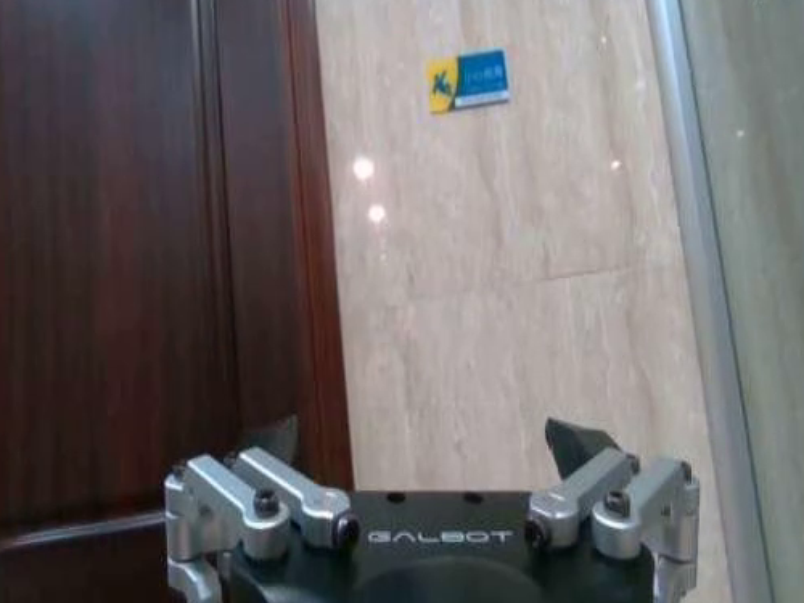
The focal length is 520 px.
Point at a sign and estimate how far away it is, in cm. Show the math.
Position in the image: (471, 79)
Edges: (428, 88), (507, 74)
Apparent size = √((507 - 428)² + (88 - 74)²) = 80 px
Real size ≈ 12.4 cm
Depth = focal length × real size / apparent size = 520 × 12.4 / 80 = 80.6 cm
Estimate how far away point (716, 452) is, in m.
0.743
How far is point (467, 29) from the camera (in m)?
0.810
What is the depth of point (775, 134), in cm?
64.0
